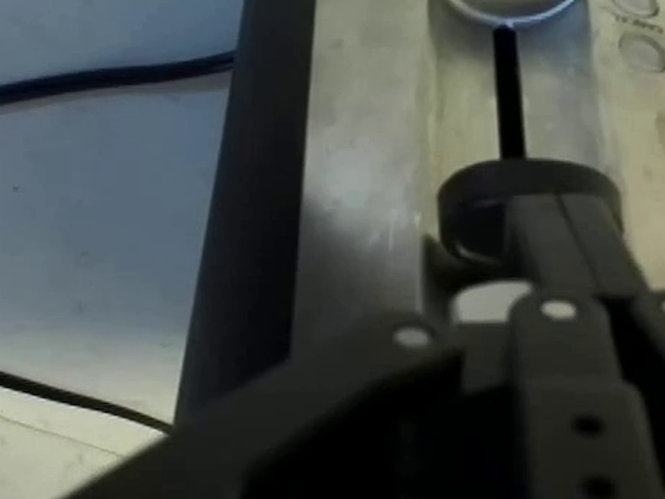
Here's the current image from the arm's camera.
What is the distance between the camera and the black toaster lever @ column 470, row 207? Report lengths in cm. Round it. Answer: 20 cm
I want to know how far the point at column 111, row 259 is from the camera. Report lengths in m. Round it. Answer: 0.46 m
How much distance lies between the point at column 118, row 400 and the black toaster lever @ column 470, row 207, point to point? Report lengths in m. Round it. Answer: 0.39 m
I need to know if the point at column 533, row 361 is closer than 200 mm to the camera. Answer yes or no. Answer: yes
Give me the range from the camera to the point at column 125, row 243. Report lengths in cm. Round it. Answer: 45 cm
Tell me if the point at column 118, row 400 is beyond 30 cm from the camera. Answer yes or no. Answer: yes
